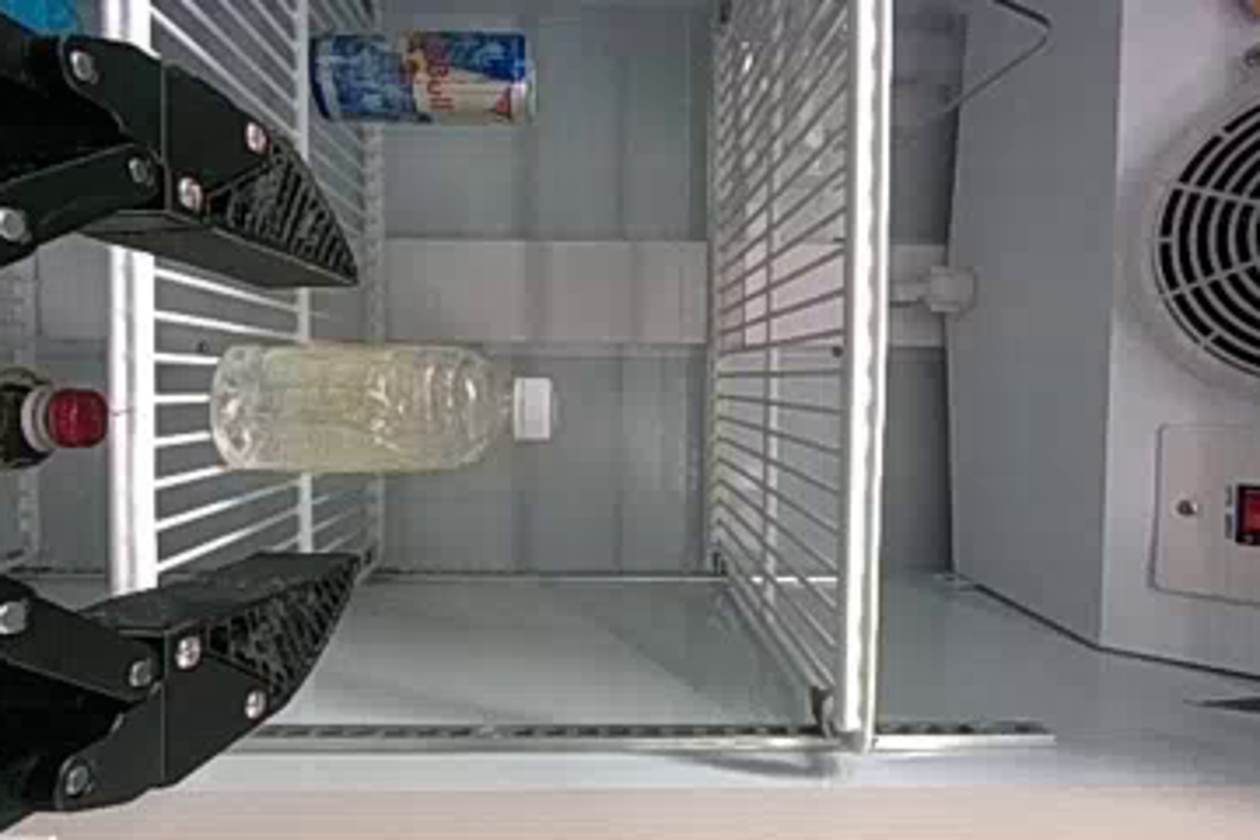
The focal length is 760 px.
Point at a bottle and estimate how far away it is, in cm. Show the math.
Pixel: (323, 407)
Opposite edges: (211, 409), (551, 409)
Size in pixels = 551 − 211 = 340 px
Physical size ≈ 15.1 cm
Distance from the camera = focal length × physical size ÷ size in pixels = 760 × 15.1 ÷ 340 = 33.8 cm
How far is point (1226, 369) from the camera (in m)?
0.400
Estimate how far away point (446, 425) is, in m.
0.346
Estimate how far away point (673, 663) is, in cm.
43.1
